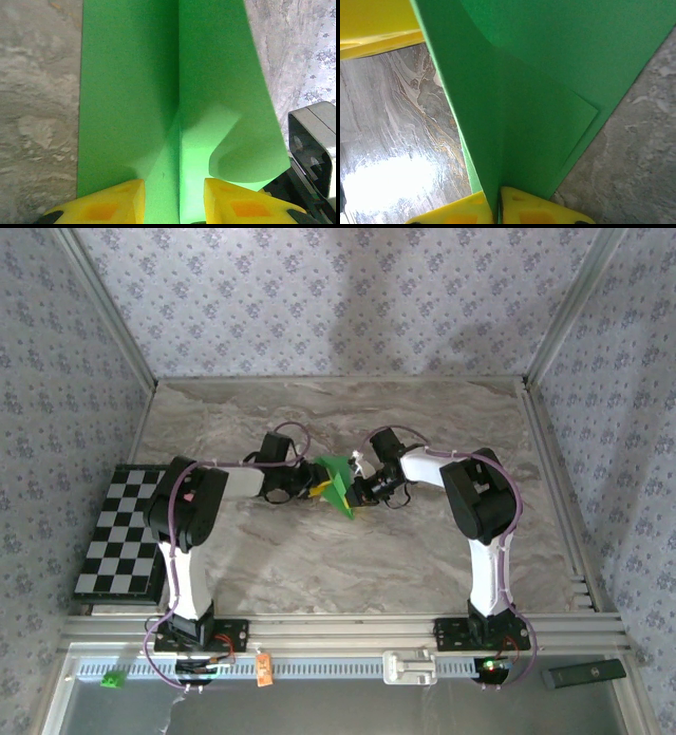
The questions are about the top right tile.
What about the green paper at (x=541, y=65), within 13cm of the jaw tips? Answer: Yes.
